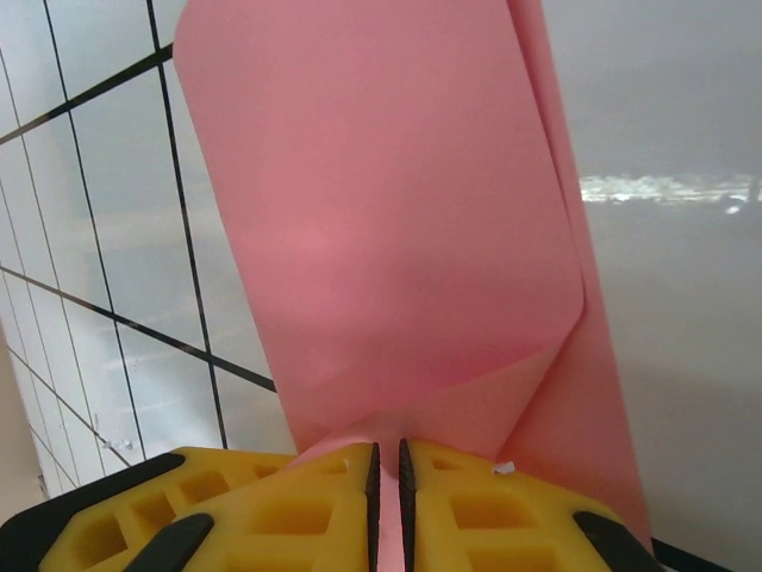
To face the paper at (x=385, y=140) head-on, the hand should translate 0.1cm left and 5.8cm up.
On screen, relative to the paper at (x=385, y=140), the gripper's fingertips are lower.
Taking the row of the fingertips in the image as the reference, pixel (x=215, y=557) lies below it.
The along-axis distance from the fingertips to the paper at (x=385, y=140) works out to 2.7cm.
